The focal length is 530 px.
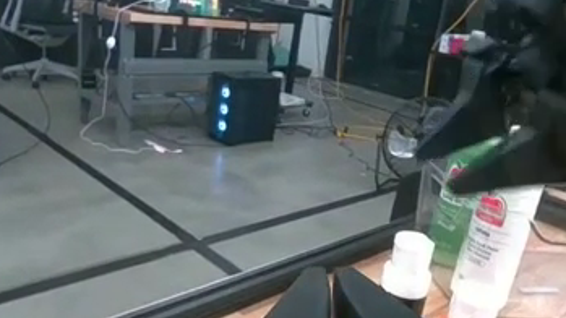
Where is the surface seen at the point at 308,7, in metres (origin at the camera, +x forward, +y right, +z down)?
(4.370, 0.215, -1.227)

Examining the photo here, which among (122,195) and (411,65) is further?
(411,65)

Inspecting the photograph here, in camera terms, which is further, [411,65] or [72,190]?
[411,65]

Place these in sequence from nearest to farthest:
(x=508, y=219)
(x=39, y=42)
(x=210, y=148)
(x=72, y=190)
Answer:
(x=508, y=219) → (x=72, y=190) → (x=210, y=148) → (x=39, y=42)

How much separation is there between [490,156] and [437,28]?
499.3cm

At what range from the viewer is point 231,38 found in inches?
155.01

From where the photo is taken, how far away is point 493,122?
1.226 ft

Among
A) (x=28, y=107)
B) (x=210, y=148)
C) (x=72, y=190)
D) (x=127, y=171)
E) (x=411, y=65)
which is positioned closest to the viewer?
(x=72, y=190)

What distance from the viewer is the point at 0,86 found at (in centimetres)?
441.0

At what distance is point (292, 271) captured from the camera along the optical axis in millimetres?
459

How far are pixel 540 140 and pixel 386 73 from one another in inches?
203.73

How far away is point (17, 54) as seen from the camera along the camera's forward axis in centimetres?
455.2

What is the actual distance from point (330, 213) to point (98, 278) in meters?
1.32

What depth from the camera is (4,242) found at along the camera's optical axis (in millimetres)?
2124

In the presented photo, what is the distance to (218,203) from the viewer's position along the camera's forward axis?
2783 millimetres

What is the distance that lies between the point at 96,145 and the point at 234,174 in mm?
936

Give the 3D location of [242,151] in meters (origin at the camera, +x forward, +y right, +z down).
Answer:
(3.655, -0.278, -0.044)

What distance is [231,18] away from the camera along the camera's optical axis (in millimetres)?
3554

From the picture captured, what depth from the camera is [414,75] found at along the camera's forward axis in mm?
5152

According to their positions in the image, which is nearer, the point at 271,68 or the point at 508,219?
the point at 508,219

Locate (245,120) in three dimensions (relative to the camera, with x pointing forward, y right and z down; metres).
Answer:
(3.793, -0.264, -0.265)

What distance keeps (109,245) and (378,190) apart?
1.75 meters

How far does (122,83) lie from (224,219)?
1.27 metres
